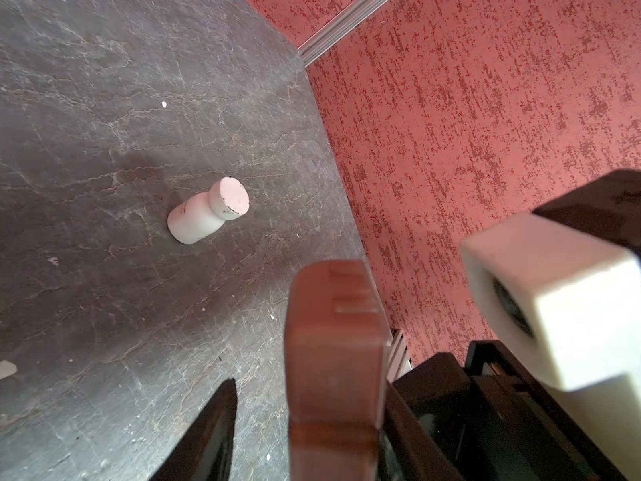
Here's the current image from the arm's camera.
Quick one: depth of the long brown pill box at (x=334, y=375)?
5.9 cm
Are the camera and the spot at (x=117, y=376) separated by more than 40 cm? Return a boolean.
false
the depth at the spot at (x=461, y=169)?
61.6 cm
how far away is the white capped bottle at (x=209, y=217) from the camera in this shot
21.8 cm
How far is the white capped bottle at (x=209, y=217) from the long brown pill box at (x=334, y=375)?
19.1 cm
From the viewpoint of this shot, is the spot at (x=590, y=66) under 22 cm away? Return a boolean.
false
